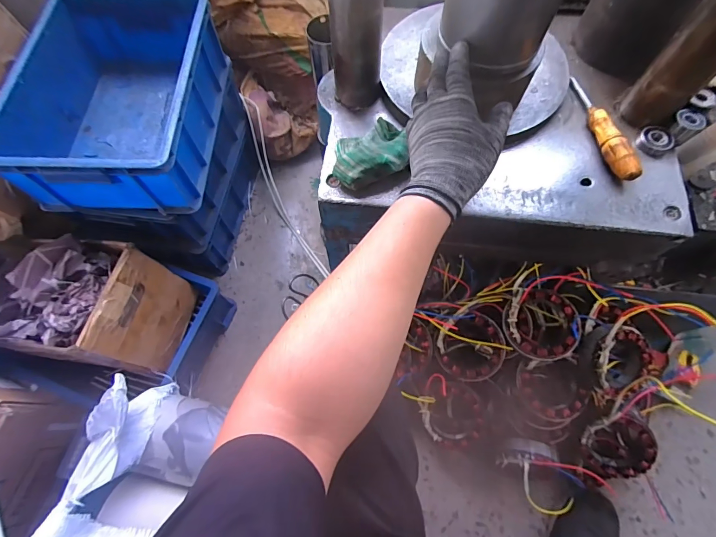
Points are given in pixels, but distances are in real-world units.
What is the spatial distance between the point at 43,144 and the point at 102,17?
29.2 cm

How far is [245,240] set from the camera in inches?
38.09

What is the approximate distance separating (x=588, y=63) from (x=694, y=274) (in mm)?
394

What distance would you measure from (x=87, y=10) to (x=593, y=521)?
1366 millimetres

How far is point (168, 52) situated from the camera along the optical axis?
2.507 ft

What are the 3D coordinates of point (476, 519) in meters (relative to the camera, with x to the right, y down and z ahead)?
(0.229, 0.487, 0.746)

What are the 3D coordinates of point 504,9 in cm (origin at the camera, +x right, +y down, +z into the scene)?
(14.5, -25.6, 36.4)

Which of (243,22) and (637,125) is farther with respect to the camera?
(243,22)

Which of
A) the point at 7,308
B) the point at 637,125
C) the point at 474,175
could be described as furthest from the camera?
the point at 7,308

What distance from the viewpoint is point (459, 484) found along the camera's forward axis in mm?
767

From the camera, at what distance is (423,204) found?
13.91 inches

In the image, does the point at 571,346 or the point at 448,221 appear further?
the point at 571,346

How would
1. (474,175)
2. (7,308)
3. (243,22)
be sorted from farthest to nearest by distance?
(243,22) > (7,308) > (474,175)

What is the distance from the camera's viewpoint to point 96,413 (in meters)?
0.536

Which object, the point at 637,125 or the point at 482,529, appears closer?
the point at 637,125

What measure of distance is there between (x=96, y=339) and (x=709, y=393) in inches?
47.03

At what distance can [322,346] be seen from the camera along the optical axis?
0.966ft

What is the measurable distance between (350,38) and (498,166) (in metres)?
0.246

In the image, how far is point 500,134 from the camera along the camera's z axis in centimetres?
37.4

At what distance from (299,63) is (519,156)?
25.21 inches

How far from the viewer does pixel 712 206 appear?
1.857 feet

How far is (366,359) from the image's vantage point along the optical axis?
0.307 m

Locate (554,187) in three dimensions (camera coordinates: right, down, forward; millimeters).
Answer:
(251, -104, 482)
